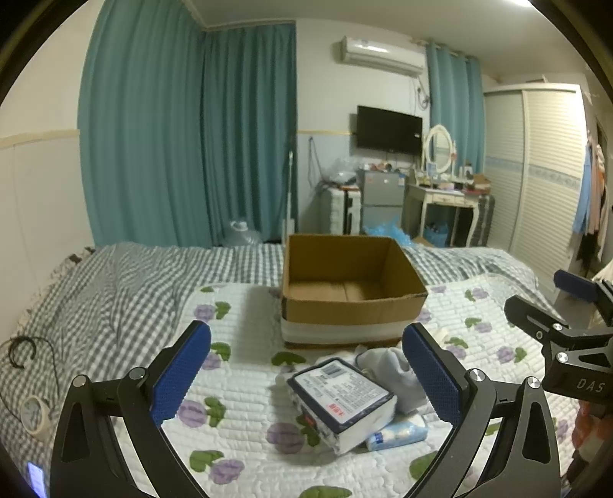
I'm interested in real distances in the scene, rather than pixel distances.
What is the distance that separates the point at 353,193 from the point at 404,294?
5.084 ft

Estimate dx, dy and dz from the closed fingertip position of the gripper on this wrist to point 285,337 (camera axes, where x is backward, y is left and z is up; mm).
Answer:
(-204, 27, -83)

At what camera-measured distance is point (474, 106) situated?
177.4cm

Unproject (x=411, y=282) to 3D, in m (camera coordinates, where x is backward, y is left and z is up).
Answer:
(-0.370, -0.181, -0.043)

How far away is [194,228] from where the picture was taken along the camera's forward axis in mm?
1845

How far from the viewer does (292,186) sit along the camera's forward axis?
7.134 ft

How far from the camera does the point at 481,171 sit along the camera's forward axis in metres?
2.090

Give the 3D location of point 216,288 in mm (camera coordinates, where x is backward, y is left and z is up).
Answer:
(-466, 182, -64)

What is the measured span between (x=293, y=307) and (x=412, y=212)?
7.094 ft

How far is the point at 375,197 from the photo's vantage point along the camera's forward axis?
6.135ft

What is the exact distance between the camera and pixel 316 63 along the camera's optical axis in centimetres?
169.3

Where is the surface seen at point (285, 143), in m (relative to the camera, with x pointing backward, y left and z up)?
(-2.066, 0.175, 1.081)

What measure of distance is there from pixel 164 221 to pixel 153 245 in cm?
20.7

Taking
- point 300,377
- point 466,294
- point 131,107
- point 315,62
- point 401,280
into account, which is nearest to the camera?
point 300,377

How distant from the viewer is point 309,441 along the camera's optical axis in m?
0.222

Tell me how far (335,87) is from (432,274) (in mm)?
2076

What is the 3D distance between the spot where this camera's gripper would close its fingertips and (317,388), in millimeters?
158

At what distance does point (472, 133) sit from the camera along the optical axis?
6.321ft

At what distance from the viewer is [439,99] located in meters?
1.781

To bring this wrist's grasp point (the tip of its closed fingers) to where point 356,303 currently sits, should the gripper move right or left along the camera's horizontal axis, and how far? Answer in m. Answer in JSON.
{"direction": "right", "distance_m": 0.068}

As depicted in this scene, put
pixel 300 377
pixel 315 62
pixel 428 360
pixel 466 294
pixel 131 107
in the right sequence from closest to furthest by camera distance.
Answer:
pixel 428 360 < pixel 300 377 < pixel 466 294 < pixel 131 107 < pixel 315 62

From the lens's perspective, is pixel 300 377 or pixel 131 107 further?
pixel 131 107

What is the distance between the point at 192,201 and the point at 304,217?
106.6 centimetres

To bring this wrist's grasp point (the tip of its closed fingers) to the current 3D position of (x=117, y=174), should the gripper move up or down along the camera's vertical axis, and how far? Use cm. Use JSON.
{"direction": "up", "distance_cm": 42.9}

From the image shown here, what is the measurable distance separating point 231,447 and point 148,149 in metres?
1.459

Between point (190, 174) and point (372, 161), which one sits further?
point (372, 161)

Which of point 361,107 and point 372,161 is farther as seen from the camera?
point 372,161
